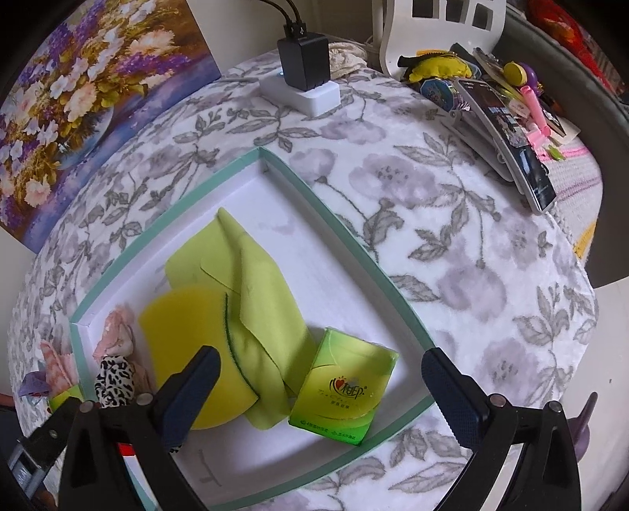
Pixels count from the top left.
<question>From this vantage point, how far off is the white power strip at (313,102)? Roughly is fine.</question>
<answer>It's about 0.22m away.</answer>
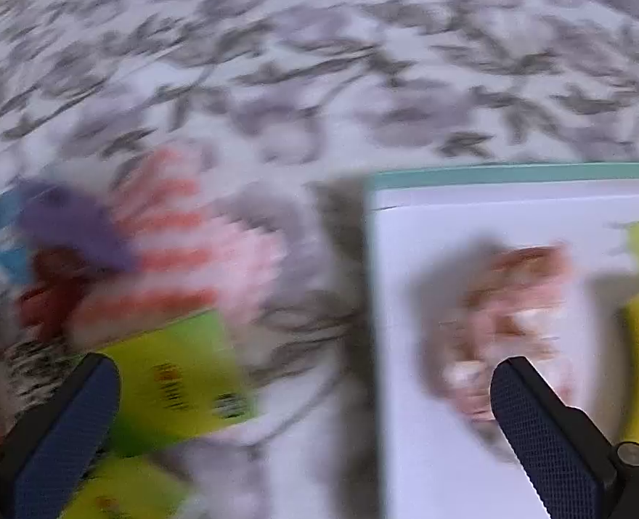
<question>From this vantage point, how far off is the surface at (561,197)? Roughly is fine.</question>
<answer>It's about 0.23m away.</answer>
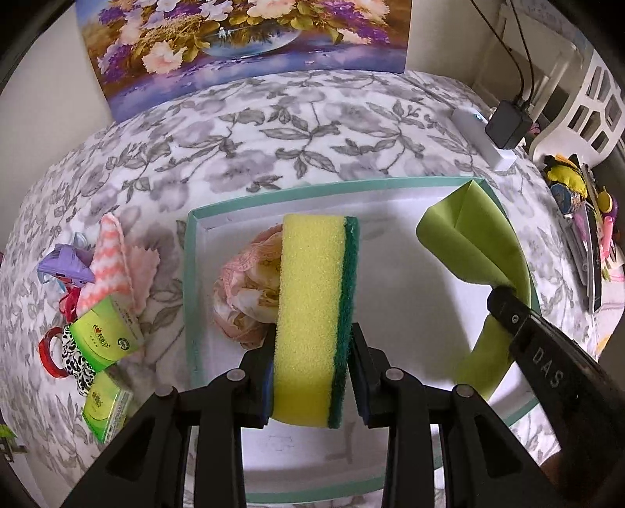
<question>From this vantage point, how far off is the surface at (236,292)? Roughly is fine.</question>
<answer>It's about 0.12m away.</answer>
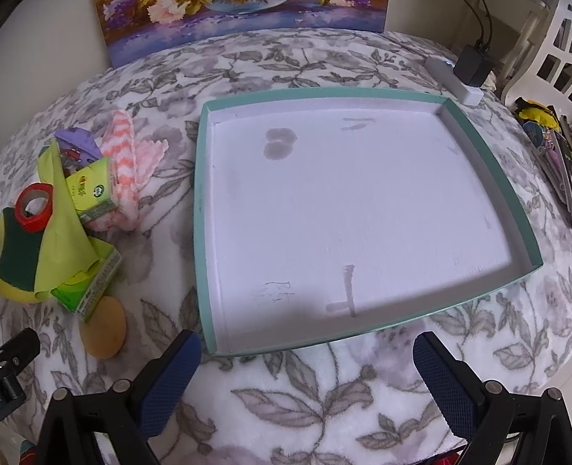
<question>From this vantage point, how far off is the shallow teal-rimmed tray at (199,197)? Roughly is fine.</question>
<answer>It's about 0.18m away.</answer>
